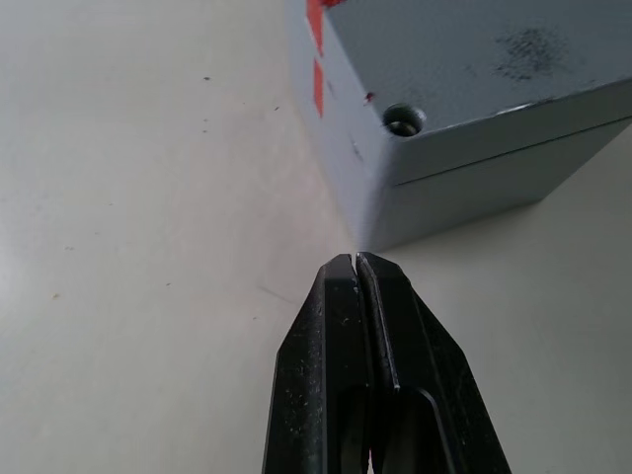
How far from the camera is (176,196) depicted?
132 millimetres

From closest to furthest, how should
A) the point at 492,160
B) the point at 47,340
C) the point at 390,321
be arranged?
the point at 390,321 < the point at 492,160 < the point at 47,340

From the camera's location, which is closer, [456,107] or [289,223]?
[456,107]

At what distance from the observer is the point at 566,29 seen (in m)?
0.084

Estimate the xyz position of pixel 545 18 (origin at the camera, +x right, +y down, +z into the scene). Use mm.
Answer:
(51, -49, 86)

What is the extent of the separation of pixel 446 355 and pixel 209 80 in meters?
0.136

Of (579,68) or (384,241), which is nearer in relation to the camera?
(579,68)

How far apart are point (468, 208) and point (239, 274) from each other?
0.237ft

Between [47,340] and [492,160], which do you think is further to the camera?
[47,340]

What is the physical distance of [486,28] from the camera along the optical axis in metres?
0.086

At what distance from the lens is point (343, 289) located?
0.255 ft

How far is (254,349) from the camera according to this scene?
11.1cm

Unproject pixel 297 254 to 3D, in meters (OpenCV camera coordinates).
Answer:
(-0.006, 0.006, 0.124)

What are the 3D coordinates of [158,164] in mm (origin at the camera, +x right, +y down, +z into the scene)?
(-56, -25, 137)

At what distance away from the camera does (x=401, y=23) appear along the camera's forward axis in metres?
0.087

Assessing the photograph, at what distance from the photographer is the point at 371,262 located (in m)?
0.089

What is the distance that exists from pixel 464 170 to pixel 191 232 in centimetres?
8.5

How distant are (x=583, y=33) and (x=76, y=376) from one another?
0.153m

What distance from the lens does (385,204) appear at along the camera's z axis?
0.311ft

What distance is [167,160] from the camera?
0.138 metres

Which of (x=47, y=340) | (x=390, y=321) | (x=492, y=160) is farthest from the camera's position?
(x=47, y=340)

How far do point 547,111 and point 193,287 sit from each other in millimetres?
103
